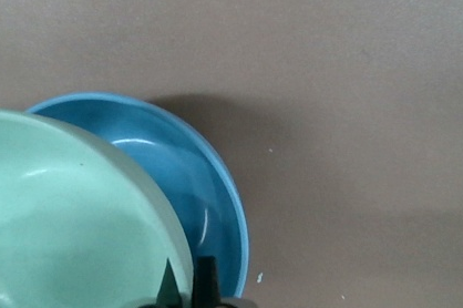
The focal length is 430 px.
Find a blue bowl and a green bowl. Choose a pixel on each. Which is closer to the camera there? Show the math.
Blue bowl: at (186, 178), depth ≈ 22.3 cm
Green bowl: at (9, 243), depth ≈ 18.2 cm
Depths: 18.2 < 22.3
Closer: green bowl
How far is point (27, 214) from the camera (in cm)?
18.1
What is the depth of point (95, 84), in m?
0.234
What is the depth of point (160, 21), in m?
0.222
